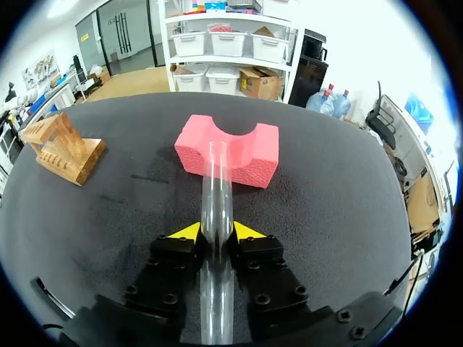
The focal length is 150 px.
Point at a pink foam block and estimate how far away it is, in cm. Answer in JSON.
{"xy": [254, 155], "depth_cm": 11.0}
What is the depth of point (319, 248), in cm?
10.3
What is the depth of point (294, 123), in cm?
20.0
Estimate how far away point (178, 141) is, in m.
0.118
